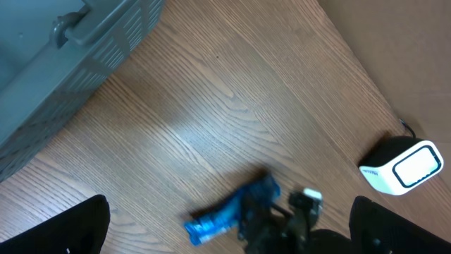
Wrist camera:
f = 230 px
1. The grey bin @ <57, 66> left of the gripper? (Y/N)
Y
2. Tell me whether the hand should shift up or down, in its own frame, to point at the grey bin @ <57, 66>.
up
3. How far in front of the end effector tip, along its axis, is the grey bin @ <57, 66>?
93 millimetres
